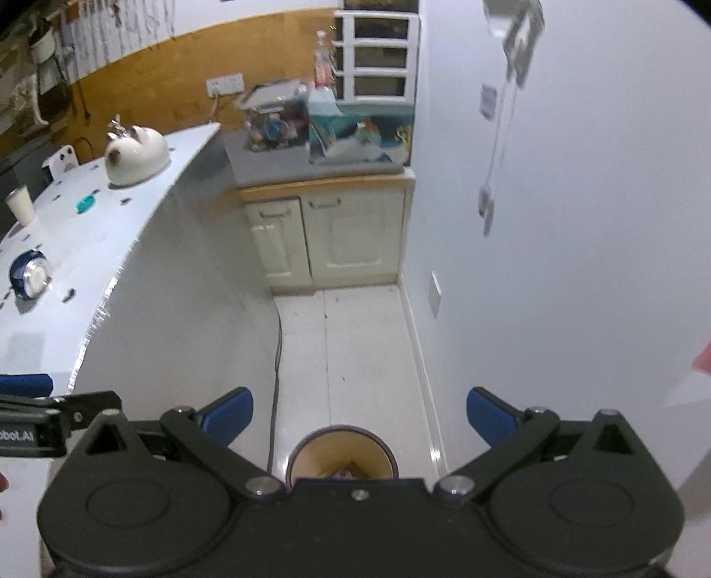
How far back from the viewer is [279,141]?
3.533 feet

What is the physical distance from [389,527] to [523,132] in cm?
47.9

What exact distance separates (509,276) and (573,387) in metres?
0.211

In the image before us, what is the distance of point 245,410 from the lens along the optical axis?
0.385 ft

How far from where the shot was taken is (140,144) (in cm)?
51.0

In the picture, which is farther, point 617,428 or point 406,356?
point 406,356

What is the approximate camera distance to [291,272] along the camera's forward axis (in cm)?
126.2

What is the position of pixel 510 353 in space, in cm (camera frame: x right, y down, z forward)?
(23.8, 7.2, 49.2)

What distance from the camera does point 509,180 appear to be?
0.437 meters

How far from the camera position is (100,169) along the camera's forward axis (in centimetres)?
68.2

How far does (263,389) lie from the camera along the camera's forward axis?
3.153 feet

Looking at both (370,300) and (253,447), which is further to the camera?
(370,300)

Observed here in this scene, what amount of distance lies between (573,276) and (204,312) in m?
0.651

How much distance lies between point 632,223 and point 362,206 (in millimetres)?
931

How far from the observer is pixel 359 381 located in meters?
1.106

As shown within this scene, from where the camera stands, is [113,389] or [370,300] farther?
[370,300]

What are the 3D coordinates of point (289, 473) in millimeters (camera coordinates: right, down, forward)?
(-166, 370, 666)

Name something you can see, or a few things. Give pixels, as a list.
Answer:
- paper cup [19,206]
